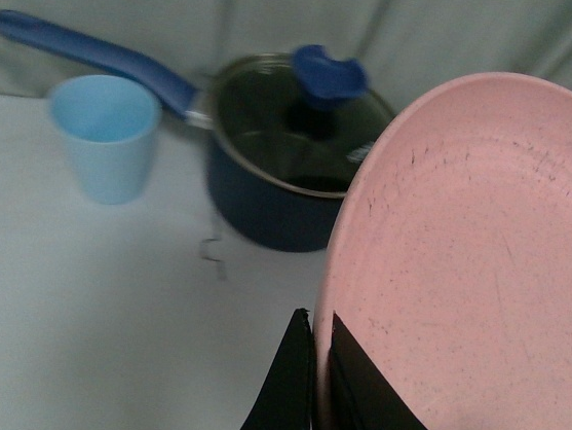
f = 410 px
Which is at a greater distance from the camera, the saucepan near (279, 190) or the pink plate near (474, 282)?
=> the saucepan
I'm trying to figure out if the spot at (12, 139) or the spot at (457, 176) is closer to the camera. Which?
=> the spot at (457, 176)
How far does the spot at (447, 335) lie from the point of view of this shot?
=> ~0.134 m
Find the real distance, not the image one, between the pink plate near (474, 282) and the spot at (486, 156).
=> ~0.054 m
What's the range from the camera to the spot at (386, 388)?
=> ~0.073 m
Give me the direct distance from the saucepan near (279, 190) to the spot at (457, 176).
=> ~0.153 m
